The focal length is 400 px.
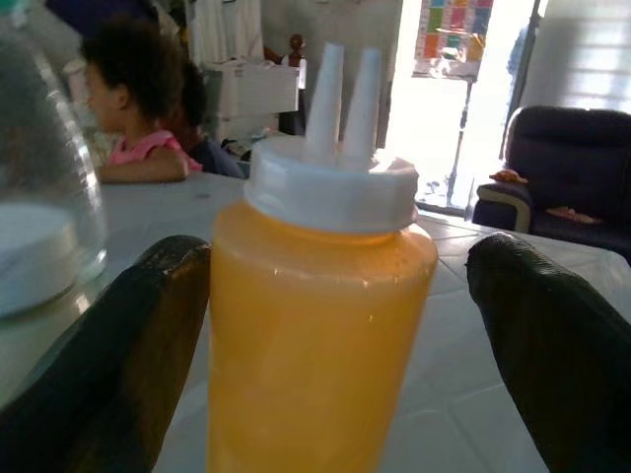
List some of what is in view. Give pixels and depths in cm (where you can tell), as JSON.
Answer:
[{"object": "squeeze bottle", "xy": [315, 325], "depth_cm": 7.5}, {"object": "dark armchair", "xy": [553, 168]}, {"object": "person", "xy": [129, 108], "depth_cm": 86.5}]

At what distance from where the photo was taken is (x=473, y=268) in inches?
3.86

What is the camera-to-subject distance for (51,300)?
113 mm

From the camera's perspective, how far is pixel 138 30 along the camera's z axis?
0.838m

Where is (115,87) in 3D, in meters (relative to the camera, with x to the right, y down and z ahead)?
(-0.425, -0.309, 0.845)

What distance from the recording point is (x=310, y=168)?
0.066 metres

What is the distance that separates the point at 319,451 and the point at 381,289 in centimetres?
4.6

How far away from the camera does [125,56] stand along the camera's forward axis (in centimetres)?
83.9

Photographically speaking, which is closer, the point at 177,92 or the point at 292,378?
the point at 292,378

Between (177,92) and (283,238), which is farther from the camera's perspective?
(177,92)

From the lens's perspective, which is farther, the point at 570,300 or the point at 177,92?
the point at 177,92

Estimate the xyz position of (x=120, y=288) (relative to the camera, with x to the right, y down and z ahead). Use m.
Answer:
(-0.033, 0.010, 0.068)

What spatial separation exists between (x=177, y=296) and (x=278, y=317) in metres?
0.019

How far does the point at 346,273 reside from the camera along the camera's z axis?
6.8 cm

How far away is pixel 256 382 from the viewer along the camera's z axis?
0.081 meters

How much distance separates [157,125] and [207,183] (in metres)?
0.231

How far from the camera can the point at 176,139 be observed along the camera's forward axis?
95.2cm

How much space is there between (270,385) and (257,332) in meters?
0.011
